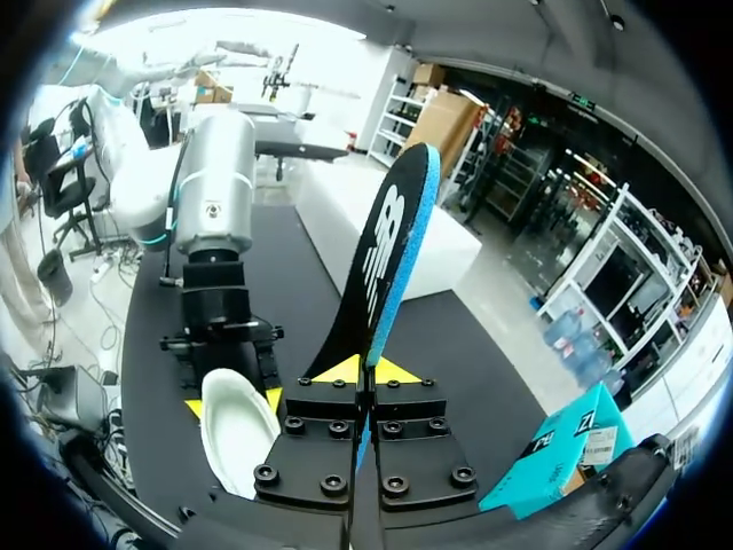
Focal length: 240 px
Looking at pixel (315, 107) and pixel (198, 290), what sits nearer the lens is pixel (198, 290).
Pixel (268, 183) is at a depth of 237 centimeters.
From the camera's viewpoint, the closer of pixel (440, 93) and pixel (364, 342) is pixel (364, 342).
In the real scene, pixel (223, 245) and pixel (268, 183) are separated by 251 centimeters, point to point.
